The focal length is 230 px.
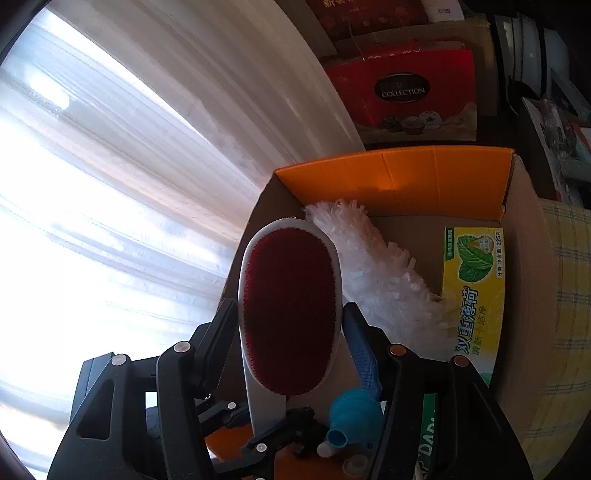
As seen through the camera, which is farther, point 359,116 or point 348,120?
point 359,116

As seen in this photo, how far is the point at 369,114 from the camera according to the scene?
0.422m

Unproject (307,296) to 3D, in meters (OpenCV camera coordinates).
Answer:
(0.009, 0.025, 0.111)

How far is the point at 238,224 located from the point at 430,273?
257mm

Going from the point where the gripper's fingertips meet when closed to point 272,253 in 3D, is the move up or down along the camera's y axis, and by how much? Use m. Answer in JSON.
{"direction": "up", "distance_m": 0.032}

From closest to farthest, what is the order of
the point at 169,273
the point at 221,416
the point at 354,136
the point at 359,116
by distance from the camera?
the point at 221,416 → the point at 169,273 → the point at 354,136 → the point at 359,116

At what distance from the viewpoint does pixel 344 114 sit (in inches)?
13.71

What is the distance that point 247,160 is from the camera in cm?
21.6

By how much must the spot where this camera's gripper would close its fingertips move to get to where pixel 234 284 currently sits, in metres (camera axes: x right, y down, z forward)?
(-0.055, 0.002, 0.086)

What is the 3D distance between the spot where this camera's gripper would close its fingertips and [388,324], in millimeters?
69

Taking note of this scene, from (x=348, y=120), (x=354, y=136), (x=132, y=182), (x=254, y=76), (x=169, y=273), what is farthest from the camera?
(x=354, y=136)

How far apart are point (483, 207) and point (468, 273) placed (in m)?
0.076

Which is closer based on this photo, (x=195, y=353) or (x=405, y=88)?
(x=195, y=353)

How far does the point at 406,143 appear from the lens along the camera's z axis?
457 millimetres

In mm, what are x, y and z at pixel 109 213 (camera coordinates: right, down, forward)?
(-209, -37, 200)

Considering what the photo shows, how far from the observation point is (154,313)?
1.041 feet

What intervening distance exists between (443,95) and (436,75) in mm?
49

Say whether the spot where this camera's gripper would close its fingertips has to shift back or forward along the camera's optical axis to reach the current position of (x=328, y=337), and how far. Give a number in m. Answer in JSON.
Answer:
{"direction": "back", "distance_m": 0.020}

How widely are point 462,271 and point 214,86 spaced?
256mm

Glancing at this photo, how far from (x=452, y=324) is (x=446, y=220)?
0.117 meters

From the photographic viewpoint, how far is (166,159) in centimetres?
20.9

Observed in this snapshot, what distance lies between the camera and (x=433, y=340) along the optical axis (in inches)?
4.59

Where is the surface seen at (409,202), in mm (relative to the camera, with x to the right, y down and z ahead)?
(119, -42, 199)

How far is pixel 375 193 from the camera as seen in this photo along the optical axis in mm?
209

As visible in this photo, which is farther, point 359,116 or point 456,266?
point 359,116

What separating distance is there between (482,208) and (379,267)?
0.411 ft

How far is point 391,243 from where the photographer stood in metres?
0.182
